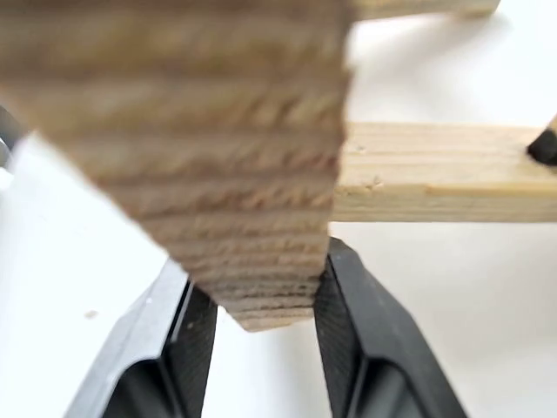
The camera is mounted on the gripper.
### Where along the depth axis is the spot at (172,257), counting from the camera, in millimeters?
60

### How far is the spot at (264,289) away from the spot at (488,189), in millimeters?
74

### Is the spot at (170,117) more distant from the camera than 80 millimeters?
No.

